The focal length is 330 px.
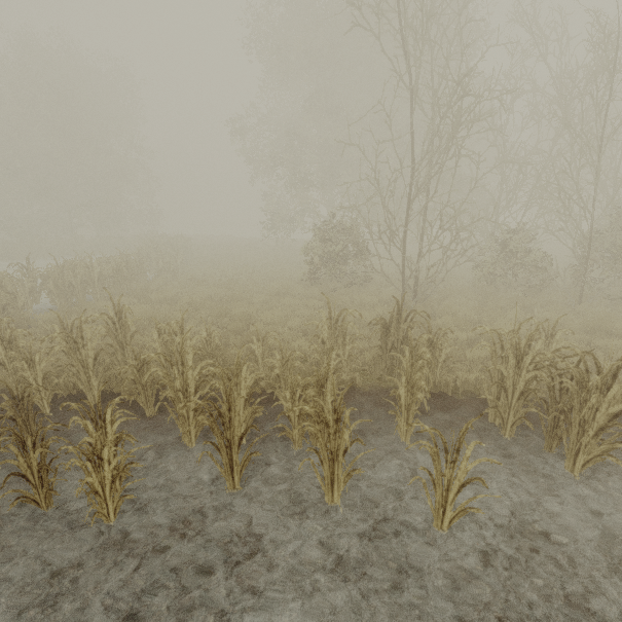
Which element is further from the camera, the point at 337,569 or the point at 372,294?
the point at 372,294

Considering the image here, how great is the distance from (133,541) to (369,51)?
26.5 meters

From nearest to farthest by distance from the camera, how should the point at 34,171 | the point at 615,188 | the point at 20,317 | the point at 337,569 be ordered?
the point at 337,569 → the point at 20,317 → the point at 615,188 → the point at 34,171

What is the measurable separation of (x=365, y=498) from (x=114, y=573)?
2.94 metres

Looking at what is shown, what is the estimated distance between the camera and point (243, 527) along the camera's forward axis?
13.0 ft

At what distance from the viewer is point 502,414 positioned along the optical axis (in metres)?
5.27

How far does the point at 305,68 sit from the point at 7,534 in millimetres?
24252

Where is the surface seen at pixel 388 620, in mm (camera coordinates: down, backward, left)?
(2886, -3086, -720)

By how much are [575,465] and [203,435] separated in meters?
5.54

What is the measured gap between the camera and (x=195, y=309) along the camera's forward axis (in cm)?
1111

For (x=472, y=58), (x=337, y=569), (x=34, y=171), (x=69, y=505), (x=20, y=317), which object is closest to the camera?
(x=337, y=569)

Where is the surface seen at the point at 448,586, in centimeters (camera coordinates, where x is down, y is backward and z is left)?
(279, -335, -140)

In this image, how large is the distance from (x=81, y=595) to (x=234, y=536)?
1.53 metres

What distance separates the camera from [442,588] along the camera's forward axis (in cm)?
334

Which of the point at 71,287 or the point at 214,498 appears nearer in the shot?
the point at 214,498

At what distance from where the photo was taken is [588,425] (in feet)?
13.5

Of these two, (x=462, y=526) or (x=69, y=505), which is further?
(x=69, y=505)

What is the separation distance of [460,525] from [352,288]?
989cm

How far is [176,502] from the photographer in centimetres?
432

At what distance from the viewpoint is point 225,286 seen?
44.9 ft

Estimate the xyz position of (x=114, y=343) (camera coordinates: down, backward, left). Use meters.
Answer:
(0.68, -6.79, 4.05)

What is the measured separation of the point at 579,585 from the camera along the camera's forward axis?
131 inches
